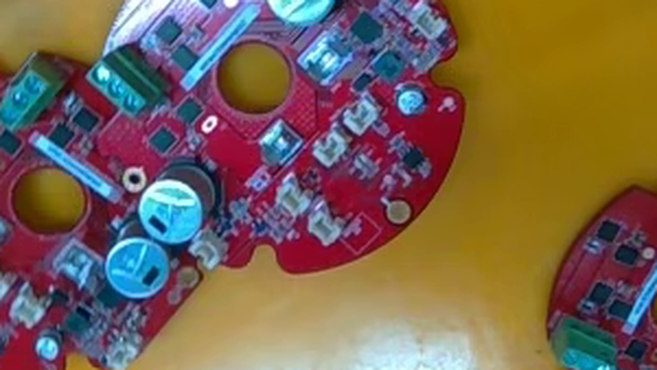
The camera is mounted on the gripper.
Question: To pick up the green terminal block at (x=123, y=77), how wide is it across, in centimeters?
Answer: 1.6 cm.

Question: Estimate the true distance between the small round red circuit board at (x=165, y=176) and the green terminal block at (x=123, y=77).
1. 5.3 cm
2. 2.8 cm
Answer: 2.

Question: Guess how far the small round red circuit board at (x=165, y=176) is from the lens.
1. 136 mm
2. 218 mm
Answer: 2.

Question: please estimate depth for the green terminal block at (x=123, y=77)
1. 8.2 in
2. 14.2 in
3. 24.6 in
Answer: 1.

